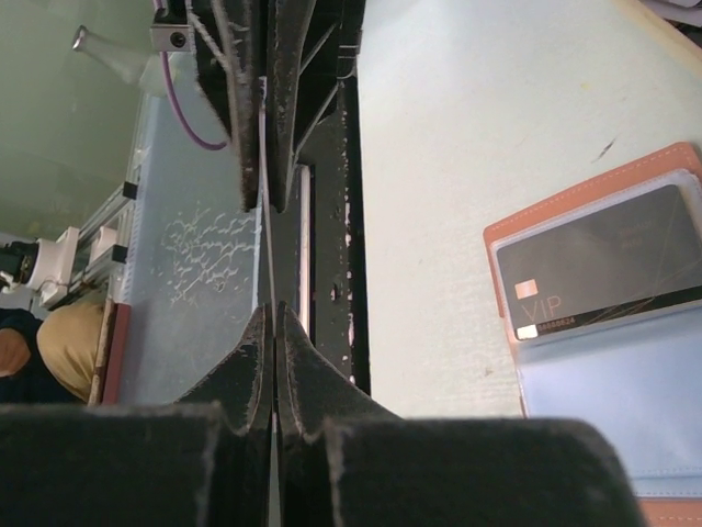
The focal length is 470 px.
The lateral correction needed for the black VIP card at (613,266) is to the right.
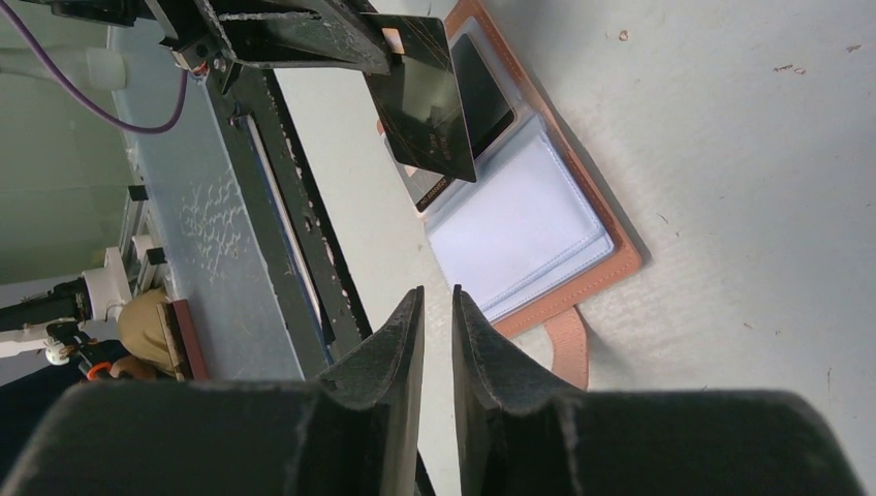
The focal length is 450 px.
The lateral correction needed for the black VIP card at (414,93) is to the left.
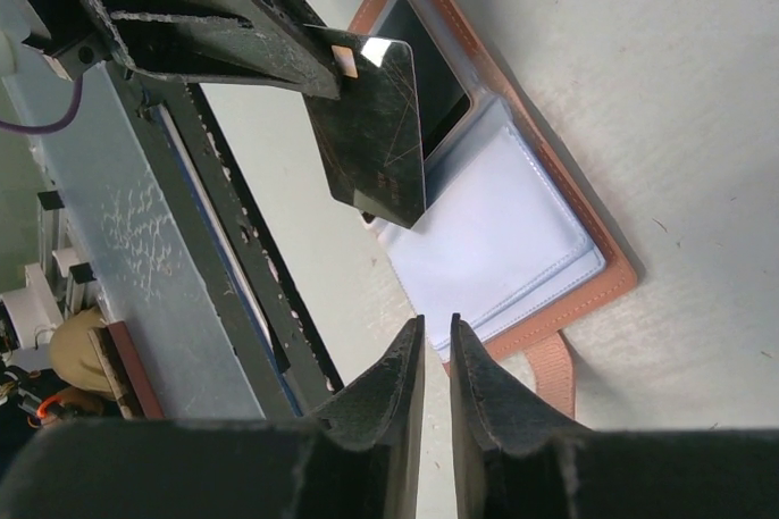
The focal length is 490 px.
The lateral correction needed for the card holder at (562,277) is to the right.
